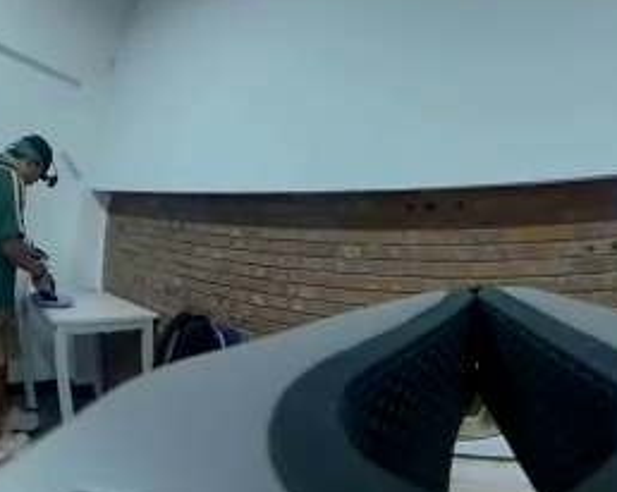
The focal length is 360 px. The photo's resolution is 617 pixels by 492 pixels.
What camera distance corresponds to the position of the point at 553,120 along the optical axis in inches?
35.69

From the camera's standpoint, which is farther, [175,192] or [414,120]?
[175,192]

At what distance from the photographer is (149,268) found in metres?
2.355

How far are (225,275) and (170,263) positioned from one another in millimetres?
463

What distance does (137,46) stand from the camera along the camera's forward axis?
2.486 m

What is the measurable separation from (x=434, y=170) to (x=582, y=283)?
0.642 m

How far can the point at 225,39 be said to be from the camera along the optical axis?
1.869m

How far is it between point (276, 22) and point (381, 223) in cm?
113.5

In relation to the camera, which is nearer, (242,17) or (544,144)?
(544,144)

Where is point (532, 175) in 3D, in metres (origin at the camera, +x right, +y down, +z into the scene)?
(0.677, -0.188, 0.963)

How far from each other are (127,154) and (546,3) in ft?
8.060

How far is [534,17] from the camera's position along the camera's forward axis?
2.987ft

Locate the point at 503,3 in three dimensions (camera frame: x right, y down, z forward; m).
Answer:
(0.662, -0.874, 0.976)

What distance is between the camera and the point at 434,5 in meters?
1.147

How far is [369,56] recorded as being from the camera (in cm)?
131.9

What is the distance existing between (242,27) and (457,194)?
4.769 ft

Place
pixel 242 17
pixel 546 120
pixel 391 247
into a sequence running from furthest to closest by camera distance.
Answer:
1. pixel 242 17
2. pixel 391 247
3. pixel 546 120

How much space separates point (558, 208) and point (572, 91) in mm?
416

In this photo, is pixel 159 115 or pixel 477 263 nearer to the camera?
pixel 477 263

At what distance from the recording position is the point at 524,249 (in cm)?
110.9

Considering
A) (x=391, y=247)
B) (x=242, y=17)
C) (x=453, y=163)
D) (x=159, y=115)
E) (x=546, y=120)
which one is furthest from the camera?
(x=159, y=115)

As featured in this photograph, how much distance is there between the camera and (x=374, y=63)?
1.306 m

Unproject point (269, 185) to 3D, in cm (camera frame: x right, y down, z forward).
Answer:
(-17.0, -24.9, 159.7)
